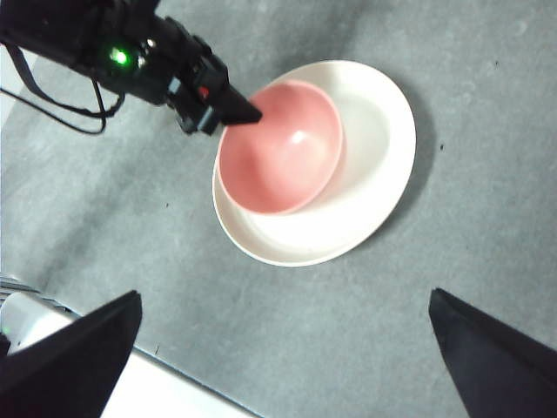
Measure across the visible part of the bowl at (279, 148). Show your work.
True size ≈ 12.0 cm
Edge pixels: (237, 203), (326, 96)
Apparent size = √((326 - 237)² + (203 - 96)²) = 139 px
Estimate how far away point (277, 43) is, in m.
0.455
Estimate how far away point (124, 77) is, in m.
0.281
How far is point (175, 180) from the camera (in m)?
0.462
